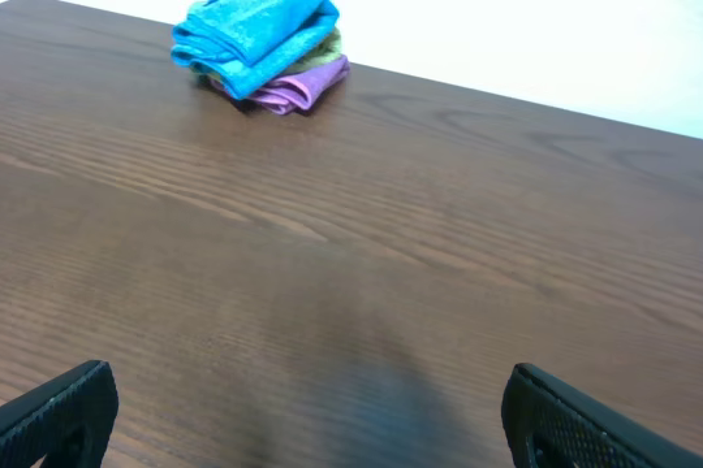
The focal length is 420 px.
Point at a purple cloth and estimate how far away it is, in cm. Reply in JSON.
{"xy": [290, 92], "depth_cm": 44.0}
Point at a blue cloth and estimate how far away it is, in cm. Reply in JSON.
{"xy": [244, 38], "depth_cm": 39.7}
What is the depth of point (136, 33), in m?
0.564
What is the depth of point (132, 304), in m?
0.265
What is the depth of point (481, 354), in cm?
27.0
